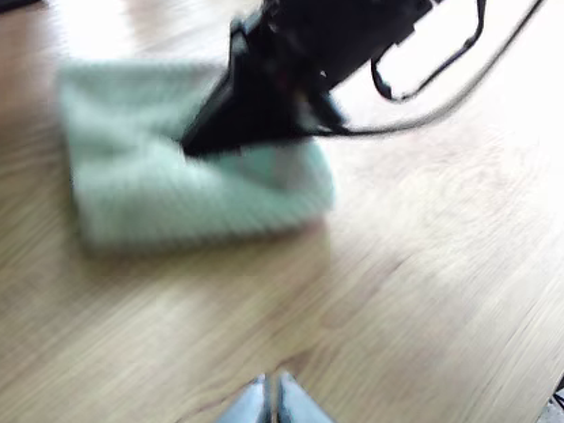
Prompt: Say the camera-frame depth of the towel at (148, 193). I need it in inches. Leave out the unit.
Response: 12.7

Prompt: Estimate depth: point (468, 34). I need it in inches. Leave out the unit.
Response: 21.2

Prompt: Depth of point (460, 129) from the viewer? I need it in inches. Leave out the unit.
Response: 17.0

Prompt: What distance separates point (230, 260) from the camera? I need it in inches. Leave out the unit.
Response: 12.3

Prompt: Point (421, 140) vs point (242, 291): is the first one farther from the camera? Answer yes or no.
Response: Yes

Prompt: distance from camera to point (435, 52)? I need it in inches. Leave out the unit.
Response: 20.0

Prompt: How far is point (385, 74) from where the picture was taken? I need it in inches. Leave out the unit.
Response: 18.7

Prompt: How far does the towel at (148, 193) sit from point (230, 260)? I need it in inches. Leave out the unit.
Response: 2.2

